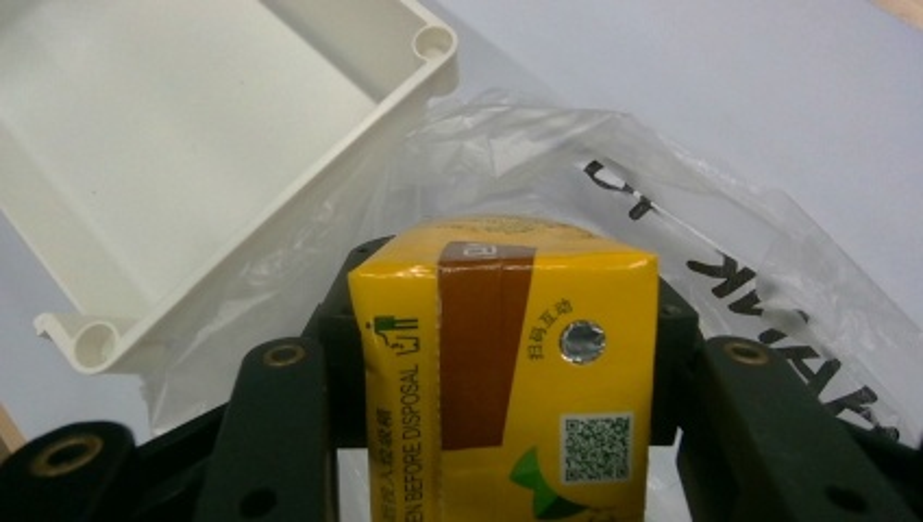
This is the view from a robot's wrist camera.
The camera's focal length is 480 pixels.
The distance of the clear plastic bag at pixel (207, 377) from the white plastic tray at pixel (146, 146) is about 18.4 cm.
